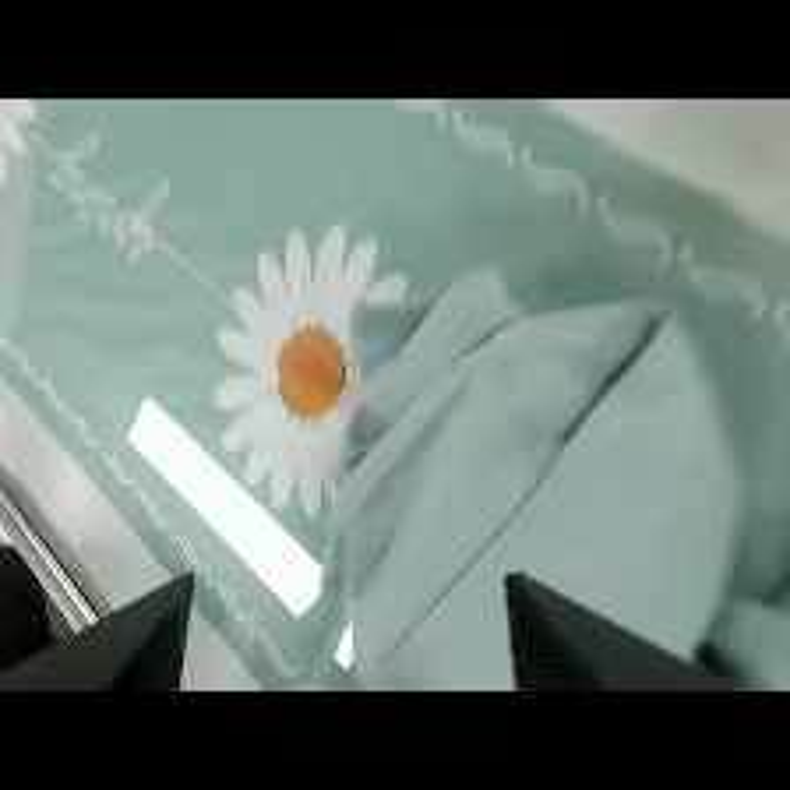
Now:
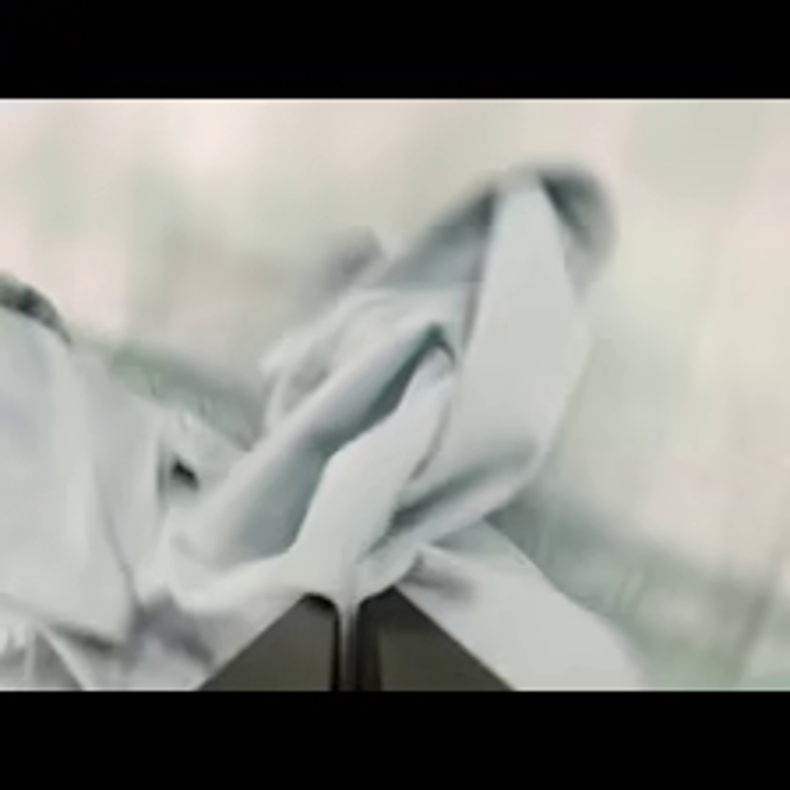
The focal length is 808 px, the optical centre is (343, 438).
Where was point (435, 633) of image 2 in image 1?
on the gripper
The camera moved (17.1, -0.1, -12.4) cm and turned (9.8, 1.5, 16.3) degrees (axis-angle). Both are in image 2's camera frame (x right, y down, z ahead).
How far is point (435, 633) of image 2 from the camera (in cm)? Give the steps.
Match in image 1: it moves with the camera, so can't triangulate
Estimated depth: about 15.6 cm
